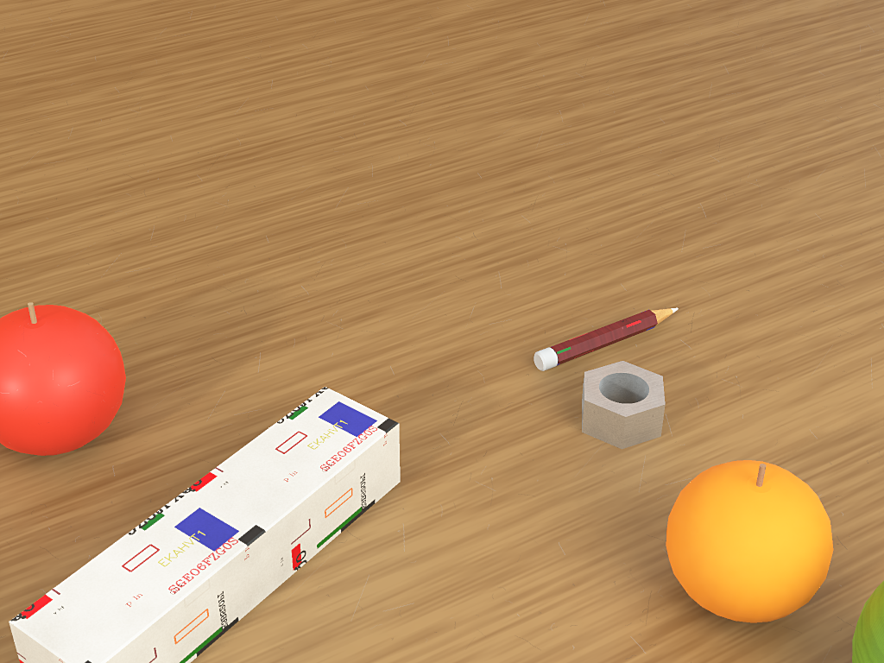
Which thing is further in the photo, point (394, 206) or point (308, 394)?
point (394, 206)

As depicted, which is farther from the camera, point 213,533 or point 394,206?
point 394,206

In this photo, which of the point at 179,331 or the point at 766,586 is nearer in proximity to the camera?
the point at 766,586

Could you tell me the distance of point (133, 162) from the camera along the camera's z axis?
87.0 cm

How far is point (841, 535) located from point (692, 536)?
103 mm

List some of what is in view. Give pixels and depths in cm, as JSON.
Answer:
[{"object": "nut", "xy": [617, 416], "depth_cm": 63.0}]

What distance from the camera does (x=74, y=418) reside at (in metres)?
0.60

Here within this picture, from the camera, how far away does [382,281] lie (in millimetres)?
757

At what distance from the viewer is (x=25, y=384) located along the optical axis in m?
0.59

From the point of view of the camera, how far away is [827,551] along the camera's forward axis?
526 millimetres

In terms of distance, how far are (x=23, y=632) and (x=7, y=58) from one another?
621 mm

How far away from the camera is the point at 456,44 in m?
1.03

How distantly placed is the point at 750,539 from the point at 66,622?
26.3cm

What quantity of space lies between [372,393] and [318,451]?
0.10m

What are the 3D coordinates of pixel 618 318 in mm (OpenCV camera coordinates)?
(97, -7, 729)

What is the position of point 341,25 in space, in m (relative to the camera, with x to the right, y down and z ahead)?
(-0.080, -0.243, 1.056)

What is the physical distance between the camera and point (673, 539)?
538 mm

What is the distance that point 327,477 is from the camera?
0.57m
